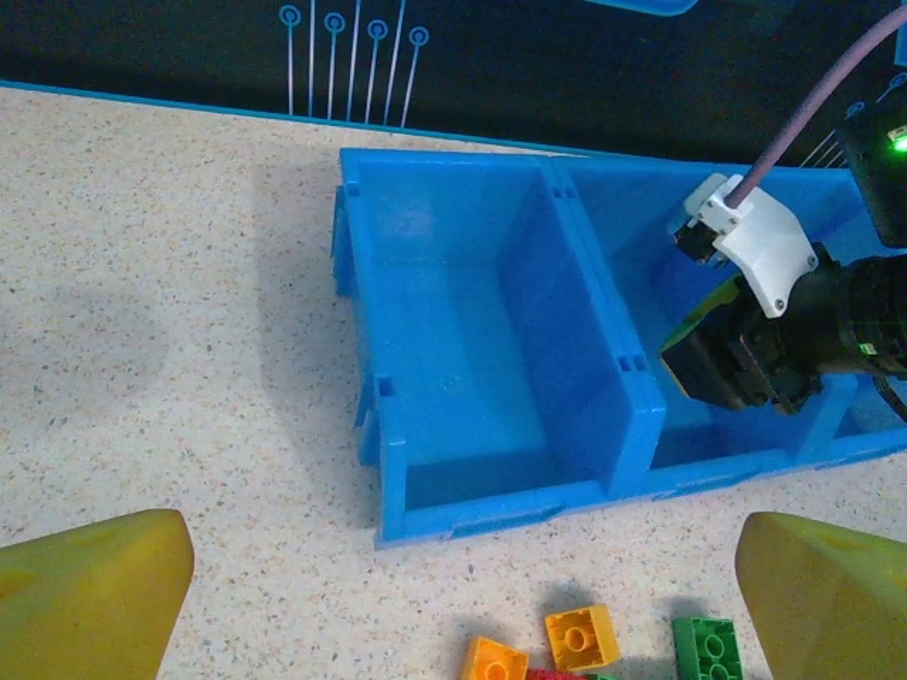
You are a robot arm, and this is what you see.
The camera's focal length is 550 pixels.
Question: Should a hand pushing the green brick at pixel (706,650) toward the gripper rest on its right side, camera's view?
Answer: yes

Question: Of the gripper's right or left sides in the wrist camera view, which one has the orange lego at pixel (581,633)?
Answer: right

